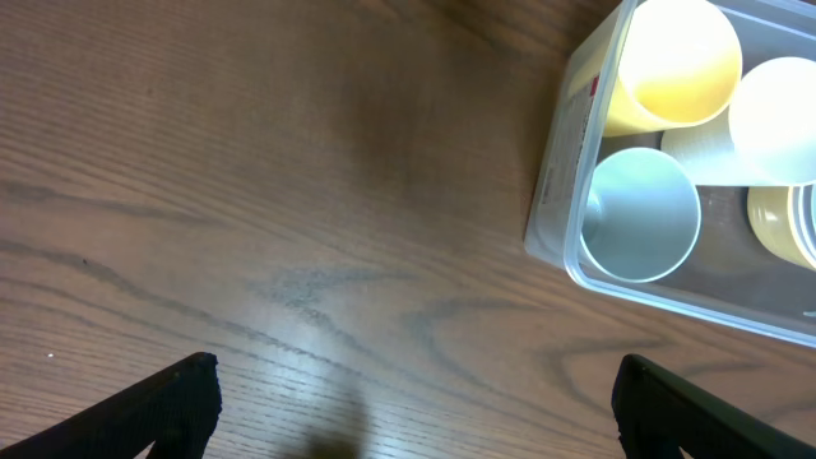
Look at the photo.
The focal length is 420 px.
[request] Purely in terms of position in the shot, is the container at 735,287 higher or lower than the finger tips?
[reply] The container at 735,287 is higher in the shot.
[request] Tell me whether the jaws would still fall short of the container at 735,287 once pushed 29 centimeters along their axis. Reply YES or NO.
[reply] NO
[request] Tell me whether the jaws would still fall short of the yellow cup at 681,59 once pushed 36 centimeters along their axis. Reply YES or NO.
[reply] NO
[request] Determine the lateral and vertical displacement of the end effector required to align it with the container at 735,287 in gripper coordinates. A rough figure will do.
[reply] In the gripper frame, pointing the fingers straight at the container at 735,287 calls for a shift of 0.26 meters to the right and 0.12 meters down.
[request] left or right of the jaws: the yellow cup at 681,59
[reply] My answer: right.
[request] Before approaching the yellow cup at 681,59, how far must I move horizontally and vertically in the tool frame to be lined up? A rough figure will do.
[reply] It's 0.17 meters to the right and 0.06 meters up in the gripper's frame.
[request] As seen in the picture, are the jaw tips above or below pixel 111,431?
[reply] In the picture, the jaw tips are above pixel 111,431.
